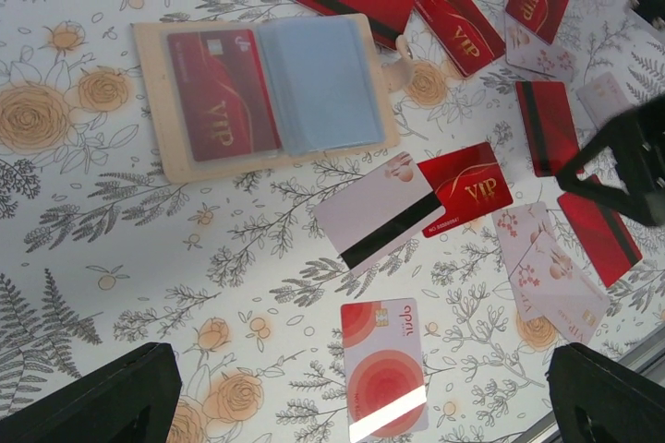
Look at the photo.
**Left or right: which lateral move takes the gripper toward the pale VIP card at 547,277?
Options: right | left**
right

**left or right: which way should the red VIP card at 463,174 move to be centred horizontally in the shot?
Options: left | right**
left

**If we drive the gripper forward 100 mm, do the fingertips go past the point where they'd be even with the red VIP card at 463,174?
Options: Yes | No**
No

